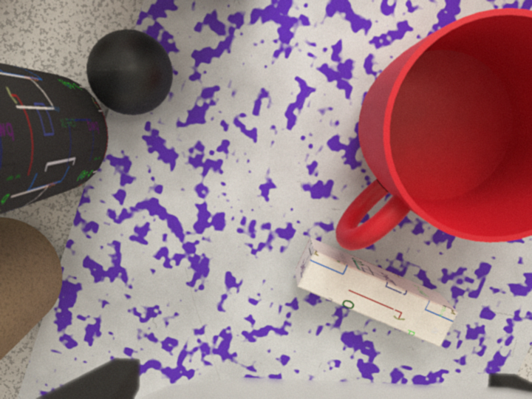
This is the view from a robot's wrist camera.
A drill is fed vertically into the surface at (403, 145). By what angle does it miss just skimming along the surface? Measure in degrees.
90
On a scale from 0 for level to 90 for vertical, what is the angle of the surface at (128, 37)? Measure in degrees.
50
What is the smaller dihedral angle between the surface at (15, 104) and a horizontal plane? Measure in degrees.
90
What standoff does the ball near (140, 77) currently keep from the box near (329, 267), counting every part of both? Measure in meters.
0.11
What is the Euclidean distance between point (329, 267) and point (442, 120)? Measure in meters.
0.10
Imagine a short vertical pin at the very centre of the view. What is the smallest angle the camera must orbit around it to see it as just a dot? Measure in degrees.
9
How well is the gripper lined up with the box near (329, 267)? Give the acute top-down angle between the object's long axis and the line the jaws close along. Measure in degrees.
22
